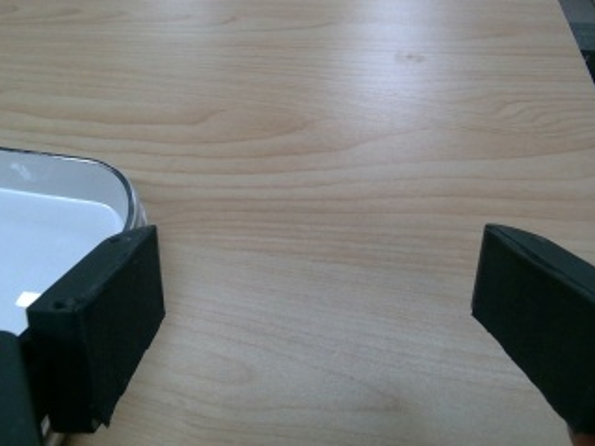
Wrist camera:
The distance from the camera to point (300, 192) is 183 mm.
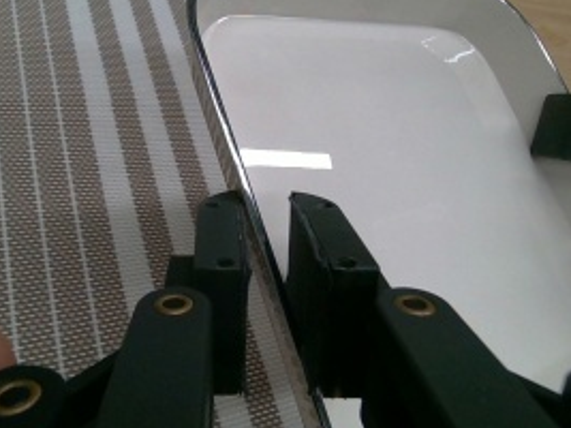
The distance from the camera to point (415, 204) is 168 mm.
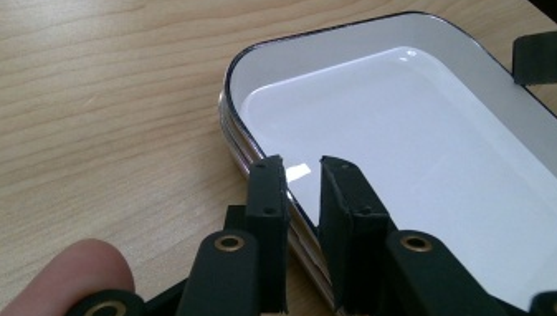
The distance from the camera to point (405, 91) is 193 mm.
